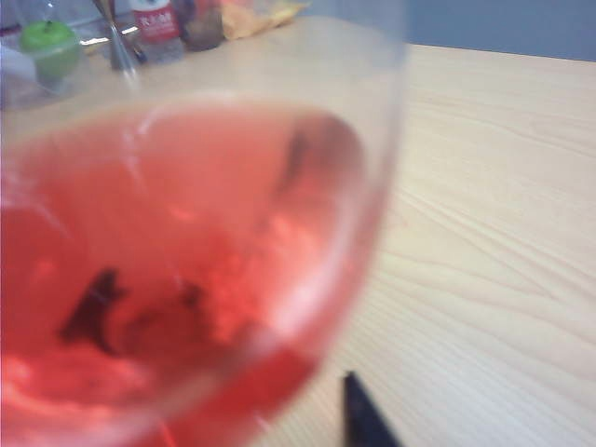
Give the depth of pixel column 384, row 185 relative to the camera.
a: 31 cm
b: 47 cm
a
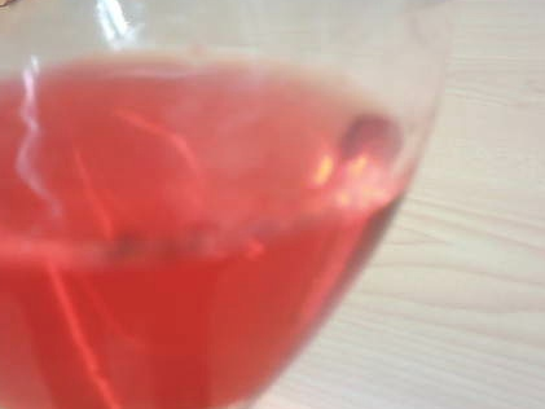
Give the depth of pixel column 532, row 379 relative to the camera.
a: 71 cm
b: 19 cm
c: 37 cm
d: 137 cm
b
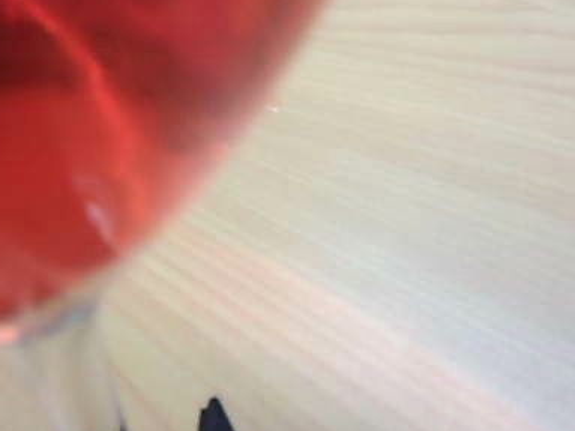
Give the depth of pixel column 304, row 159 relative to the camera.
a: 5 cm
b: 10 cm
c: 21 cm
c
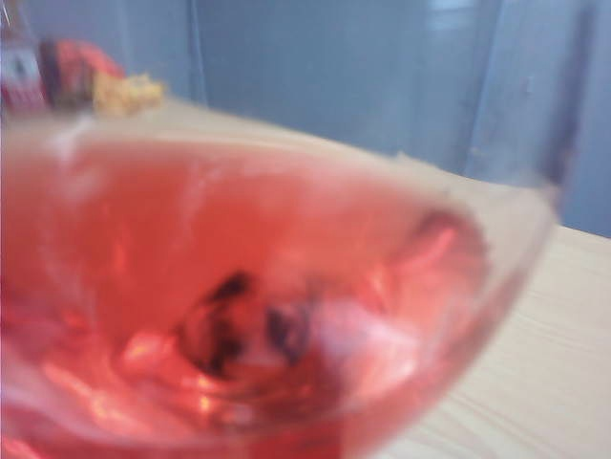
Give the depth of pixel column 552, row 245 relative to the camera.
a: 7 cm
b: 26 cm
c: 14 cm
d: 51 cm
d
